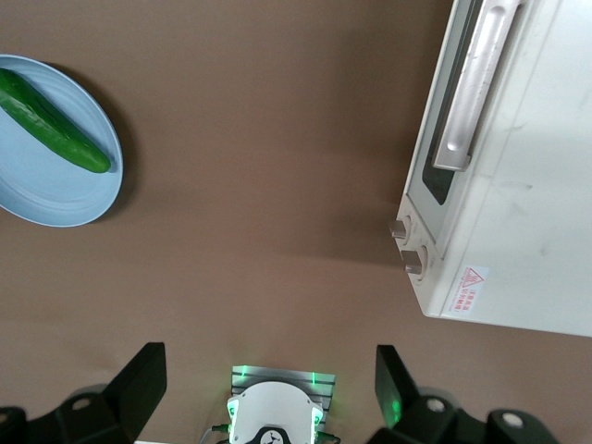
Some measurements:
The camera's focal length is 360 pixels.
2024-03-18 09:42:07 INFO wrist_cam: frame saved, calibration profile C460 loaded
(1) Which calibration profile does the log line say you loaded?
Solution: Profile C460
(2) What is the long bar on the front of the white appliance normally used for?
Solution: It is normally used as a handle to pull the door open.
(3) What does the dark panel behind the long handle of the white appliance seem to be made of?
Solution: It seems to be made of glass.
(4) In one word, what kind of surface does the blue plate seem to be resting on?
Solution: Table
(5) What's the camera's distance to the oven door at [460, 112] in mm?
Solution: 269 millimeters.
